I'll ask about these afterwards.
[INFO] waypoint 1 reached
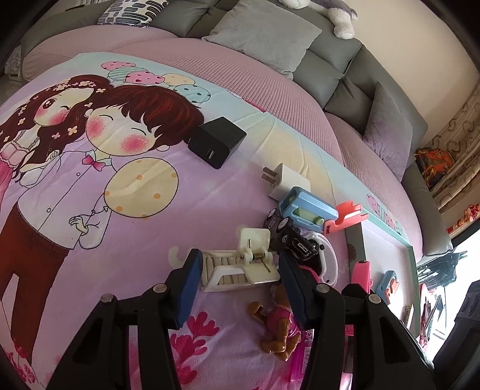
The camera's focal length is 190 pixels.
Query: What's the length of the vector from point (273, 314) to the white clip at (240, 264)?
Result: 2 inches
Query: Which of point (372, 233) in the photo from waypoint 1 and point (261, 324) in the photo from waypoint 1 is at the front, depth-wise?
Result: point (261, 324) in the photo from waypoint 1
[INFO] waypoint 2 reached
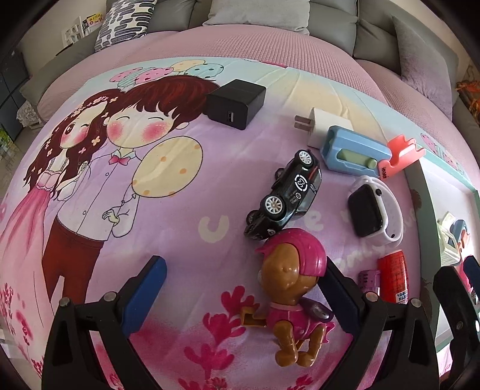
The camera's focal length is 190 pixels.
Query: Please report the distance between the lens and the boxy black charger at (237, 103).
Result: 5 inches
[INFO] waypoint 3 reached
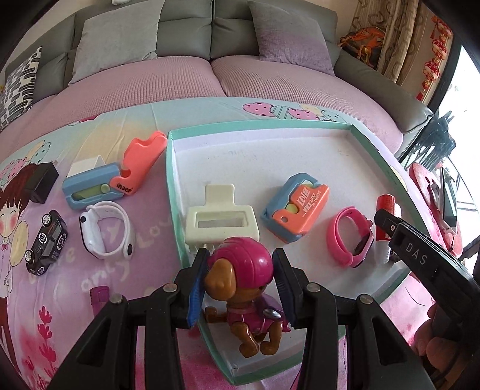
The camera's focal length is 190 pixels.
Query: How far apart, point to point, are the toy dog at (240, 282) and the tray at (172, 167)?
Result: 5 inches
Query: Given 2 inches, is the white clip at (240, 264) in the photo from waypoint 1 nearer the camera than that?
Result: no
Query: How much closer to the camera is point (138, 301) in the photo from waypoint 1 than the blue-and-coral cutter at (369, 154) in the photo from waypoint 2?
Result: 2 inches
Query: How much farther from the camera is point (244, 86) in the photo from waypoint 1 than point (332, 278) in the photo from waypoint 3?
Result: 8 inches
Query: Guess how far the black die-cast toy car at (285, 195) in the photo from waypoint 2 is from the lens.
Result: 4 inches
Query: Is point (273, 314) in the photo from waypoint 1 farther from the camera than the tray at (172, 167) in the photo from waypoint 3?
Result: no
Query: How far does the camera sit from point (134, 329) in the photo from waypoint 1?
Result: 3 inches
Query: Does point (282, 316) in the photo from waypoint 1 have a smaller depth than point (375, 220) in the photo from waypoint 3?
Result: yes
